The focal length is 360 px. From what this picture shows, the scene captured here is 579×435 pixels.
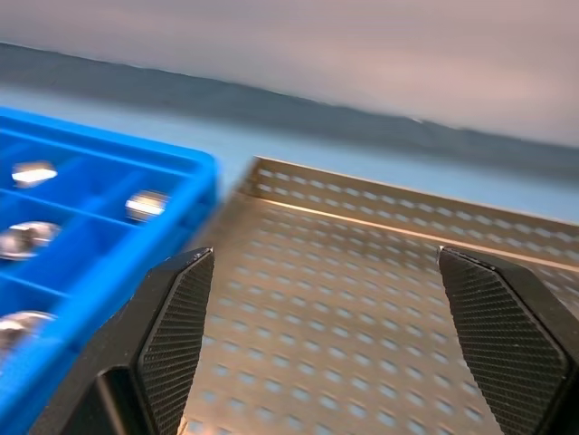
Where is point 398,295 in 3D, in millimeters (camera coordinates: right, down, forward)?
(85, 60, 269)

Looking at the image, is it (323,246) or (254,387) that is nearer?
(254,387)

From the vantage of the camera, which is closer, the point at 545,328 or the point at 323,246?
the point at 545,328

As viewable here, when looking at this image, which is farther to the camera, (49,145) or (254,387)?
(49,145)

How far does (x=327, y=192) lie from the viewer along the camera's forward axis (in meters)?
0.324

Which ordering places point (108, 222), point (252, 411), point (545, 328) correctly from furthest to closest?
point (108, 222), point (252, 411), point (545, 328)

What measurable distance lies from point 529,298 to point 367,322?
0.189 metres

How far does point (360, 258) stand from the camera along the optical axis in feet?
0.962

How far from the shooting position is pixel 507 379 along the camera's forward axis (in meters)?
0.072

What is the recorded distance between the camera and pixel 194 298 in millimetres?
86

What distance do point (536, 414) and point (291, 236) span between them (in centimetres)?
24.3

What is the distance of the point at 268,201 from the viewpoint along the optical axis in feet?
1.109

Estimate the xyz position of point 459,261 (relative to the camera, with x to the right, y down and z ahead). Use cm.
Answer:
(4.5, 1.2, 9.3)

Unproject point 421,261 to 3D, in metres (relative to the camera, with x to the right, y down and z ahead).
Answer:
(0.112, 0.037, 0.296)

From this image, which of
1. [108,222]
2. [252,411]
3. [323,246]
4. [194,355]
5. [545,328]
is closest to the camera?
[545,328]

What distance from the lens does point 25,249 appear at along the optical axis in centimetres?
25.4

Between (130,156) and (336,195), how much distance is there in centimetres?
17.8

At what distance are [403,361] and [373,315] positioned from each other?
0.117 ft

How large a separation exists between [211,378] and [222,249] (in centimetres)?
10.2

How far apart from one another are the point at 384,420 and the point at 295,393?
52 mm

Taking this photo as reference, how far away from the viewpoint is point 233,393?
205 millimetres

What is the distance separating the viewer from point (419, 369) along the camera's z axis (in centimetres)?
22.7

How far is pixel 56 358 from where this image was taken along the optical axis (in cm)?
16.6
